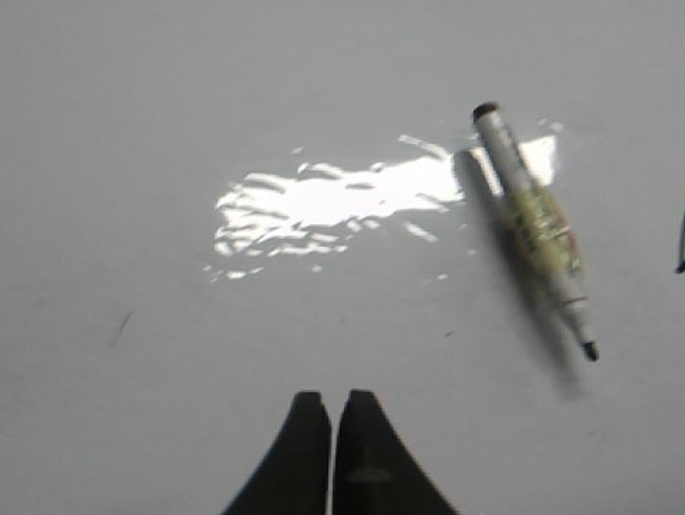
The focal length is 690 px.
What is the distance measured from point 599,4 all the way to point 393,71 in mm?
128

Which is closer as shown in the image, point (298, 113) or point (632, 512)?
point (632, 512)

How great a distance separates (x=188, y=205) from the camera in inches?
11.60

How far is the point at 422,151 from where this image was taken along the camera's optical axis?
321 mm

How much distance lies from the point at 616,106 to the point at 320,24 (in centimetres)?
15.2

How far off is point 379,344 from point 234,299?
0.202 feet

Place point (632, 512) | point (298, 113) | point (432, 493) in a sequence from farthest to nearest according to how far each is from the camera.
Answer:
point (298, 113) > point (632, 512) > point (432, 493)

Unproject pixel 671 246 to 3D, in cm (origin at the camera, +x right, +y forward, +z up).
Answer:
(15.0, 32.2, 0.5)

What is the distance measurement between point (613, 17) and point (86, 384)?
31.8 cm

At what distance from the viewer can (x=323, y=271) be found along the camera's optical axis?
0.956 feet

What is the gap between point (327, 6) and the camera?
1.156 ft

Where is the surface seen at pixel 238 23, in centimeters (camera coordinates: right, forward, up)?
(-5.1, 33.9, 11.5)

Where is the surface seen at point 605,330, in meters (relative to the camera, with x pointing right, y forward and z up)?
(0.111, 0.298, -0.031)

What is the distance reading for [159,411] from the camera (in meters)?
0.261

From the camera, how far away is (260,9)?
34.5 centimetres

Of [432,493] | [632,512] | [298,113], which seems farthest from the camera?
[298,113]

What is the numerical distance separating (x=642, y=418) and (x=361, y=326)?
0.119 meters

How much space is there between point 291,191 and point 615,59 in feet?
0.611

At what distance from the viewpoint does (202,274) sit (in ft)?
0.930

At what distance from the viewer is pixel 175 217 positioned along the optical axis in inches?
11.48

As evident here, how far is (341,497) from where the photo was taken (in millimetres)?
96

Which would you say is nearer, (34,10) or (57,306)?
(57,306)
